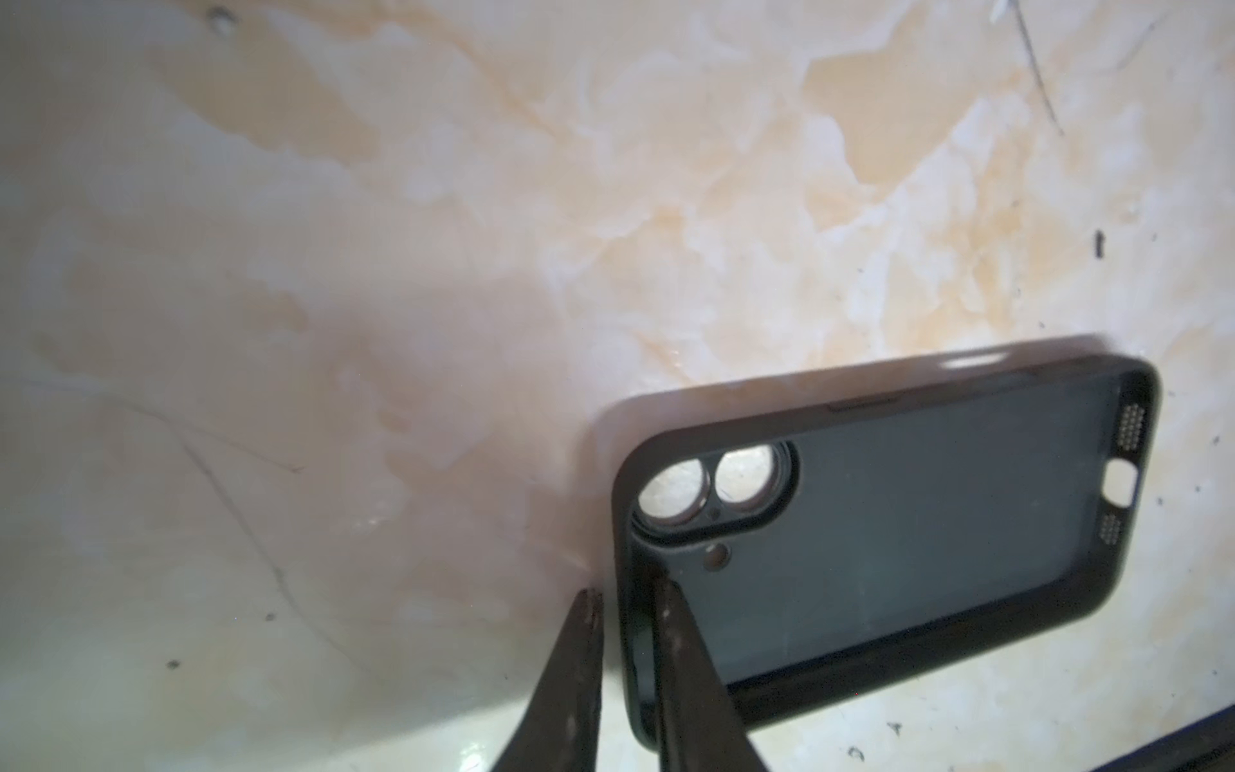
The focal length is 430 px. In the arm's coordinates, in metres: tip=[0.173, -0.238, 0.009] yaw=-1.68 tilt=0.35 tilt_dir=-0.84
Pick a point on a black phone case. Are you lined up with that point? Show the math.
Black phone case: at (769, 604)
Where the gripper would land: (619, 613)
Offset right in the image ≈ 0.039 m
Offset up in the image ≈ -0.007 m, ignoring height (the point only appears above the landing spot because of the viewpoint)
Image right, in the arm's axes = (cos(yaw), sin(yaw)) = (cos(-1.68), sin(-1.68)) = (-0.109, -0.994)
Image up, in the arm's axes = (-sin(yaw), cos(yaw)) = (0.994, -0.109)
Move = offset right × image right + offset up × image up = 0.039 × (-0.109, -0.994) + (-0.007) × (0.994, -0.109) = (-0.011, -0.038) m
New position = tip + move = (0.173, -0.238) + (-0.011, -0.038) = (0.162, -0.276) m
Distance to move = √((-0.011)² + (-0.038)²) = 0.040 m
Lined up (within 0.02 m)? 0.040 ≥ 0.02, so no
